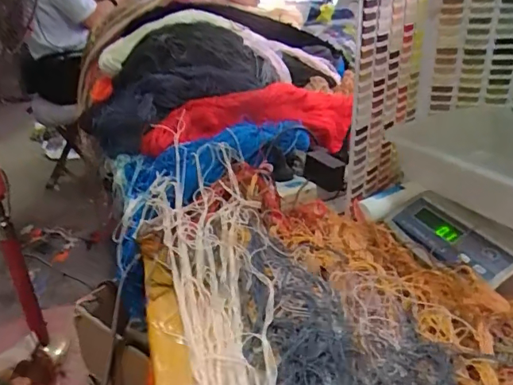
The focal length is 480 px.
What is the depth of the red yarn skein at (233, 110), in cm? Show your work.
Endpoints: (152, 128), (351, 122)
Real size ≈ 36.0 cm
Size in pixels = √((351 - 152)² + (128 - 122)²) = 199 px
Depth = focal length · real size / size in pixels = 480 · 36.0 / 199 = 86.8 cm
